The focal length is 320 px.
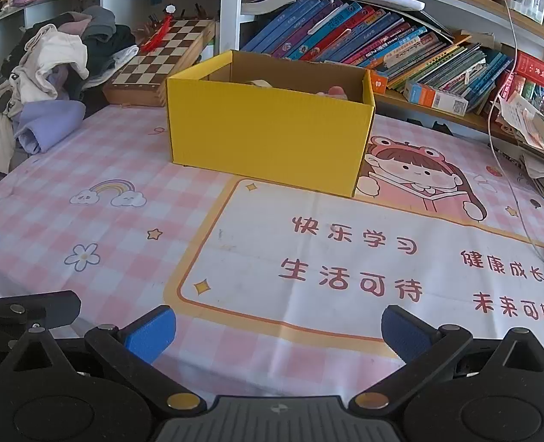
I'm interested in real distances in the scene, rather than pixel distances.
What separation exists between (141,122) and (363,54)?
498 mm

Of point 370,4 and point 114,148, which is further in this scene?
point 370,4

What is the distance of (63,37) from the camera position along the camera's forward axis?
1.597 feet

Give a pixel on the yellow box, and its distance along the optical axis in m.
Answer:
(267, 134), 0.351 m

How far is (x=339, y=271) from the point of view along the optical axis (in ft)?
0.942

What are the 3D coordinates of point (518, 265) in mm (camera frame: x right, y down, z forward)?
(305, 53, 308)

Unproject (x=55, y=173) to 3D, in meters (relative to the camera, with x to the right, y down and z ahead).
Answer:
(-0.312, -0.072, 0.383)

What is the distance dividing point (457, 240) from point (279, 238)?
0.213 meters

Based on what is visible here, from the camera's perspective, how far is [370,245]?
0.317 metres

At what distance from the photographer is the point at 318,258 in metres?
0.297

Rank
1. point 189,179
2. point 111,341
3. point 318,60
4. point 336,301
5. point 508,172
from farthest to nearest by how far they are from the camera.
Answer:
point 318,60 → point 508,172 → point 189,179 → point 336,301 → point 111,341

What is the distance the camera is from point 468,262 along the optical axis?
30.7 cm

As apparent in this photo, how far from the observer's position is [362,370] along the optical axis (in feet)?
0.695

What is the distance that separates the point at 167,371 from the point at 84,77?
1.891ft

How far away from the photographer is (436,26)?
1.903ft

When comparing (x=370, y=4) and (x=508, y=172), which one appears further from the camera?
(x=370, y=4)

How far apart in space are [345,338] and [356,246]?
107 mm

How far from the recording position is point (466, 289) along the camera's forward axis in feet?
0.909
